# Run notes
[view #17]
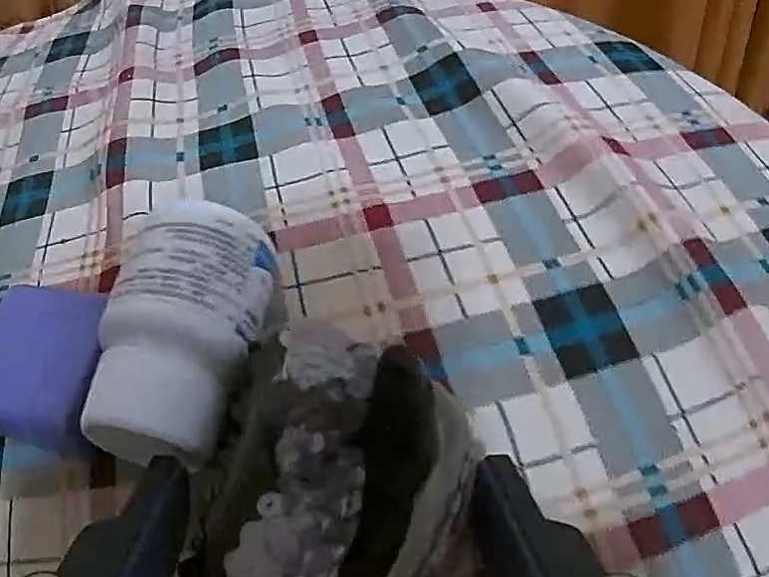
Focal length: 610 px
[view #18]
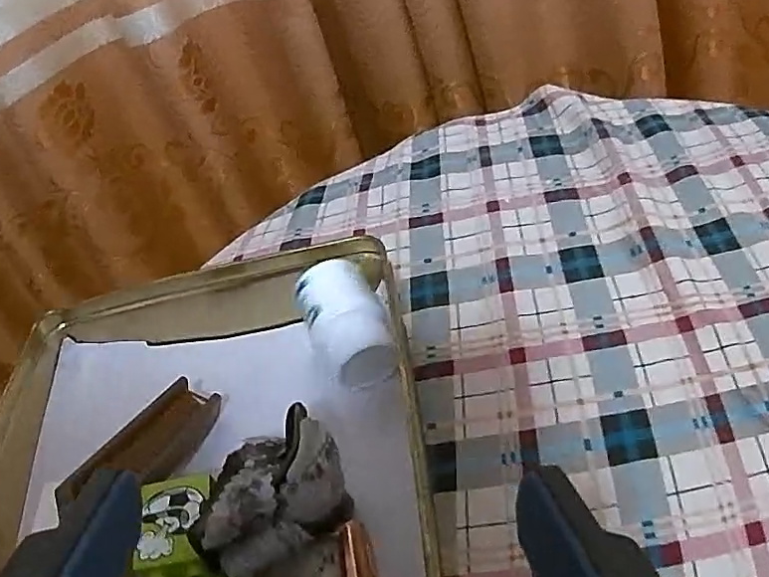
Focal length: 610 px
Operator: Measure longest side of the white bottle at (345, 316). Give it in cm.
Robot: 6.4 centimeters.
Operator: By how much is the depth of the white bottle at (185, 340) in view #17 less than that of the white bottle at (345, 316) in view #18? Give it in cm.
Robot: 15.6 centimeters.
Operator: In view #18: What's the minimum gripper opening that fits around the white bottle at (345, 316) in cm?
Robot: 3.8 centimeters.
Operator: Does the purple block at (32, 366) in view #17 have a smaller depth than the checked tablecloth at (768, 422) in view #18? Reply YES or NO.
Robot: YES.
